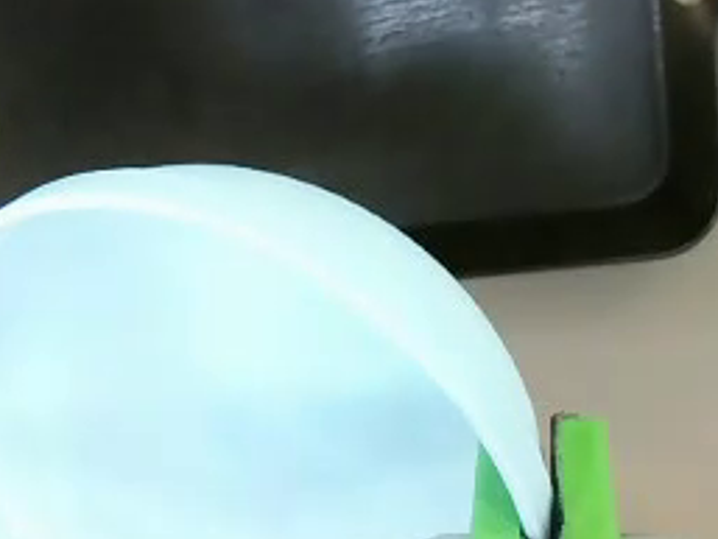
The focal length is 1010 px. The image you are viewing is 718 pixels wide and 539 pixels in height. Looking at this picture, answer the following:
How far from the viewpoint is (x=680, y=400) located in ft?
1.453

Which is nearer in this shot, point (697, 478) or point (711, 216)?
point (711, 216)

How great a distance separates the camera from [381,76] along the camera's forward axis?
42.0 centimetres

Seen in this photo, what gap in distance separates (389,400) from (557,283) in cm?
28.7

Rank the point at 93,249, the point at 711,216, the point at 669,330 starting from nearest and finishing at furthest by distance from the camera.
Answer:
the point at 93,249 < the point at 711,216 < the point at 669,330

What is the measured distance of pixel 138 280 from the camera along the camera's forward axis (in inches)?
6.22

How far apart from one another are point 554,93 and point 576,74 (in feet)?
0.041

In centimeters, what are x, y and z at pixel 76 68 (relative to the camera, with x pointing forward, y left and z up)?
(43.8, 12.8, 8.7)

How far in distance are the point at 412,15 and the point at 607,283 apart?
143 millimetres

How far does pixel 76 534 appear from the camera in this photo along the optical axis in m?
0.183

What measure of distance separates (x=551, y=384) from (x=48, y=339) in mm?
317

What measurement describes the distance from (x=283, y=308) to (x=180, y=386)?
1.08 inches

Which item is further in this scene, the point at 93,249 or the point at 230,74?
the point at 230,74

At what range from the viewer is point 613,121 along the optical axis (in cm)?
41.2

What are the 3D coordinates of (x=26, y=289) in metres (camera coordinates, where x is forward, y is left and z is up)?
(0.157, 0.053, -0.004)

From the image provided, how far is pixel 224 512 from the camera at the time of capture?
0.184 m

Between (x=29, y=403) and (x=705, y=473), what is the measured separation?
362 mm

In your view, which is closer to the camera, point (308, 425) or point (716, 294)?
point (308, 425)

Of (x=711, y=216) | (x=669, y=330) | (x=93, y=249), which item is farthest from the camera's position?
(x=669, y=330)

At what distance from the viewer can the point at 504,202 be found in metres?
0.426

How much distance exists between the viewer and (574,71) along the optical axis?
1.340 ft

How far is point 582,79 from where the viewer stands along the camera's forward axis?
0.409 m

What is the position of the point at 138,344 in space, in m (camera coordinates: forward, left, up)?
(0.166, 0.037, -0.013)
